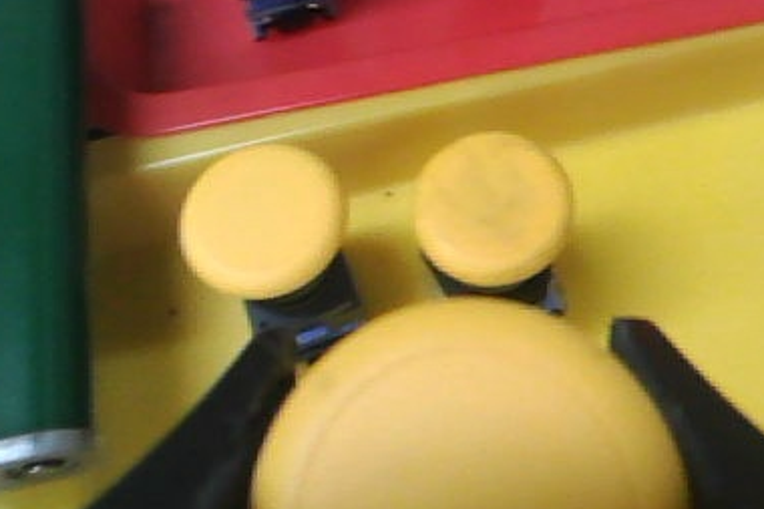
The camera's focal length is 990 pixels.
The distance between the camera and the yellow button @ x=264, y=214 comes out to 228 mm.
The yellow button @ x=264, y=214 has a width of 38 mm.
